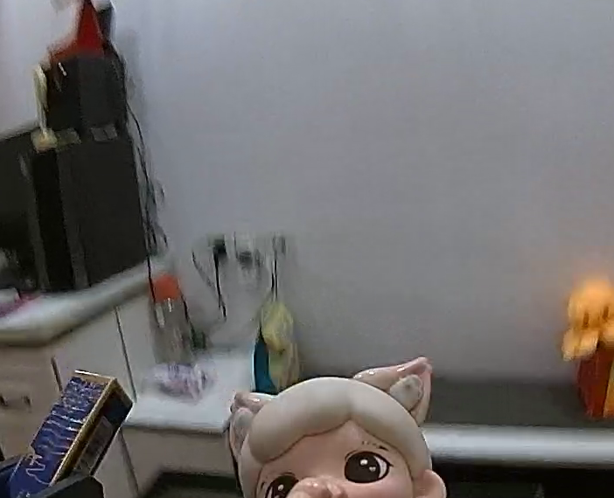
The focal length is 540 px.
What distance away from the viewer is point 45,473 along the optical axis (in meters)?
0.170

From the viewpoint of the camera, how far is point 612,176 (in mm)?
1096

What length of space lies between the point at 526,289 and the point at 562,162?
316 millimetres

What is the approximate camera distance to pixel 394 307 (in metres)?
1.305

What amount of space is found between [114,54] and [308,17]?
0.490 meters

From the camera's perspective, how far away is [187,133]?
4.531 feet

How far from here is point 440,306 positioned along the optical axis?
4.168ft

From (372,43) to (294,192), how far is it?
410 millimetres

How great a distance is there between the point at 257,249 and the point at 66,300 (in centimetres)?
49.1

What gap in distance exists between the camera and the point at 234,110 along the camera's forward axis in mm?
1333

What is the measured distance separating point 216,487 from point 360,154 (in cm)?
100.8

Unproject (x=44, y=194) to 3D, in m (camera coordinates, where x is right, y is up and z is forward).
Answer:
(-0.606, 0.156, 1.150)

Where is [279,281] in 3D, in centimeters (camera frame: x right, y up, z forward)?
(-7.0, -8.3, 137.9)

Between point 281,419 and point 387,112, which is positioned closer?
point 281,419

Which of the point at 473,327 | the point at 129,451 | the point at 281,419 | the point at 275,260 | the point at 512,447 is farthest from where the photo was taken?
the point at 275,260

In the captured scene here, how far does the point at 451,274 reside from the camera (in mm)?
1247

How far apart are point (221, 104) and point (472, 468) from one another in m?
1.039

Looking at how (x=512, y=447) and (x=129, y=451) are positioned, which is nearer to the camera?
(x=512, y=447)

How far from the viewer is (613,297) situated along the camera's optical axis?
1019mm

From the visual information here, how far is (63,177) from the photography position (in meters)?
1.138

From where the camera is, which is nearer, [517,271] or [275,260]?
[517,271]

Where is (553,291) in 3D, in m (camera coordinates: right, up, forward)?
(0.577, -0.082, 1.181)

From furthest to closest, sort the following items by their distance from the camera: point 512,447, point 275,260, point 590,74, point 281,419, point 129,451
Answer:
point 275,260 > point 129,451 > point 590,74 > point 512,447 > point 281,419
